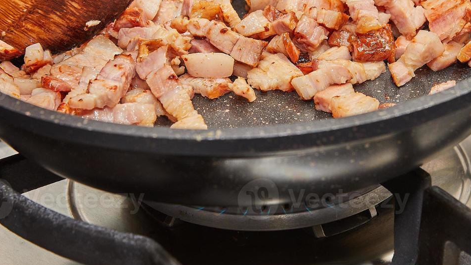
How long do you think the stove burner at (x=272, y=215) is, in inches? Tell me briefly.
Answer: Measured end to end, the stove burner at (x=272, y=215) is approximately 6.5 in.
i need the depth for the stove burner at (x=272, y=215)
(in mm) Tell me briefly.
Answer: In camera coordinates, the stove burner at (x=272, y=215) has a depth of 445 mm.
